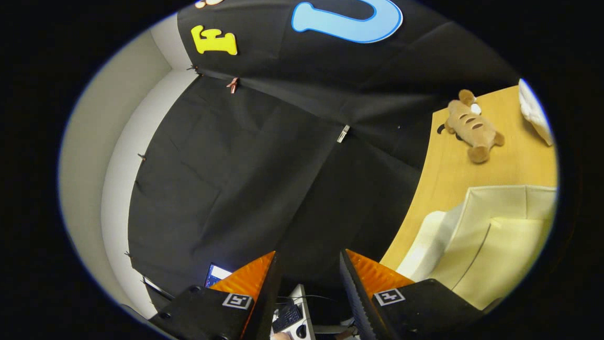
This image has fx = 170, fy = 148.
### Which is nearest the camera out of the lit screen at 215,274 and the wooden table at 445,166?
the wooden table

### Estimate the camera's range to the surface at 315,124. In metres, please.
0.89 metres

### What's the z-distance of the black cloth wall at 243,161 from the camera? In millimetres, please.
843 millimetres

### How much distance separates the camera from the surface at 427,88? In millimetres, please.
431 millimetres

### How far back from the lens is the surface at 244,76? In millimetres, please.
840 millimetres

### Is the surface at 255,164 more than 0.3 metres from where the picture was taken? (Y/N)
Y

